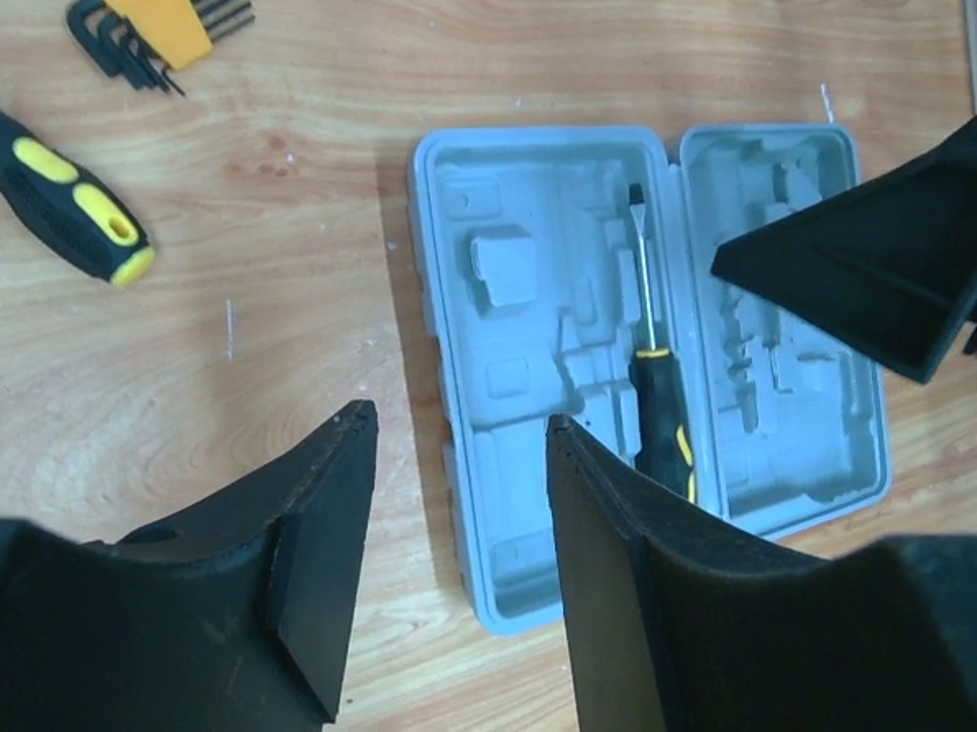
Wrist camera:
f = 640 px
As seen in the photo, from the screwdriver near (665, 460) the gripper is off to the left.
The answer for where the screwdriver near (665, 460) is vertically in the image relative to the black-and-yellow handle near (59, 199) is down.
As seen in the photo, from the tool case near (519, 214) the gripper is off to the left.
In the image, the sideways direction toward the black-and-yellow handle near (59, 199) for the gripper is left.
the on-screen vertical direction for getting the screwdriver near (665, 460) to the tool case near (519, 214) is up
